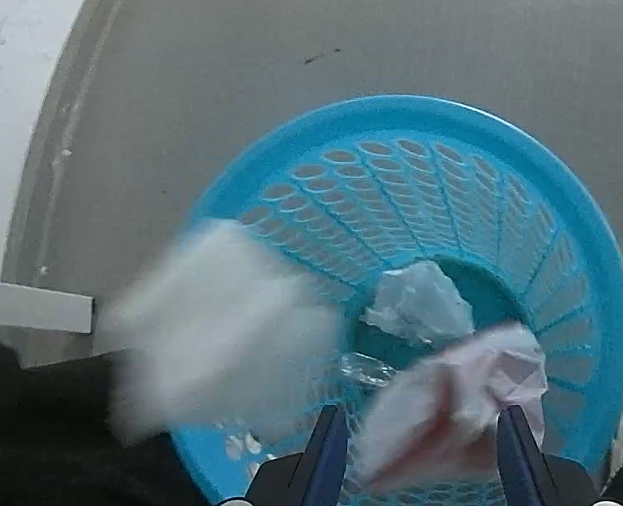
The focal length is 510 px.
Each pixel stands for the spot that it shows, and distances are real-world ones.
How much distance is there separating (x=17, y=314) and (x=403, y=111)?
0.52 metres

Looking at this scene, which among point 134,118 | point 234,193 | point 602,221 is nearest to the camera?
point 602,221

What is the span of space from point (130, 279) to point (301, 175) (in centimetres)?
41.4

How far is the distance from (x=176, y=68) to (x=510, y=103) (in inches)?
19.05

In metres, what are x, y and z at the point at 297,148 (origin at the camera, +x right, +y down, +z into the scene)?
(-0.010, -0.065, 0.308)

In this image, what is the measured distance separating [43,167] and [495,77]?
0.69m

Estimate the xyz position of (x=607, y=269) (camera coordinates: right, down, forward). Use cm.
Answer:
(13.8, 0.6, 20.8)

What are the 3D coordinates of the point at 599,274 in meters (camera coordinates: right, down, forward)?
(0.137, 0.008, 0.213)

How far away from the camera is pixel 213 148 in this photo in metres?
0.64

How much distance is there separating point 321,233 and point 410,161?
10.2cm

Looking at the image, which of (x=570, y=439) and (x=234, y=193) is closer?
(x=570, y=439)

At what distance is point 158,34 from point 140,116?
15.5 cm

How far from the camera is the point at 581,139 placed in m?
0.46

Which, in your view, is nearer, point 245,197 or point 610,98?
point 245,197

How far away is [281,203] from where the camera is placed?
34.1 cm

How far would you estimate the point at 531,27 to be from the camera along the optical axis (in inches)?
19.92

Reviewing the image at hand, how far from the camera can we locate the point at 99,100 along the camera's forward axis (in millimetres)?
774

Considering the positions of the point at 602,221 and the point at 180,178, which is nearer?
the point at 602,221

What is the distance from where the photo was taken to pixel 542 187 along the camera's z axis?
0.770 ft

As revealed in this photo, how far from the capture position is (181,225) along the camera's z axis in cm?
63.7

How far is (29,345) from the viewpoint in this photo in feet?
2.39

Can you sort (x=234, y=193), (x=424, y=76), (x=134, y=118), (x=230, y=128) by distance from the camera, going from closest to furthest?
(x=234, y=193), (x=424, y=76), (x=230, y=128), (x=134, y=118)

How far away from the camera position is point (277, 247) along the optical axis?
0.37 metres
